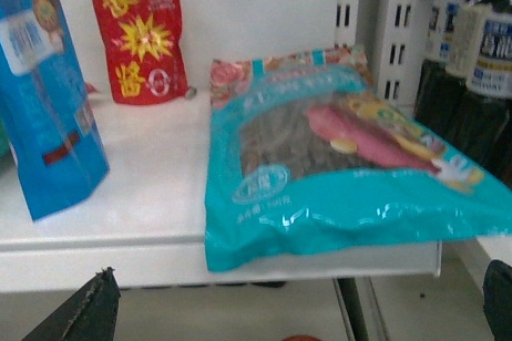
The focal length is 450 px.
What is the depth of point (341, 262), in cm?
29.9
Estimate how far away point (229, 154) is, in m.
0.376
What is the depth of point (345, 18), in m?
0.574
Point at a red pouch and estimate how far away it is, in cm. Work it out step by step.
Pixel: (135, 2)
Edge pixels: (101, 33), (181, 15)
Span in the image = √((181 - 101)² + (33 - 15)²) = 82 px
Actual span ≈ 9.3 cm
Distance from the camera = focal length × actual span / span in the image = 450 × 9.3 / 82 = 51.0 cm
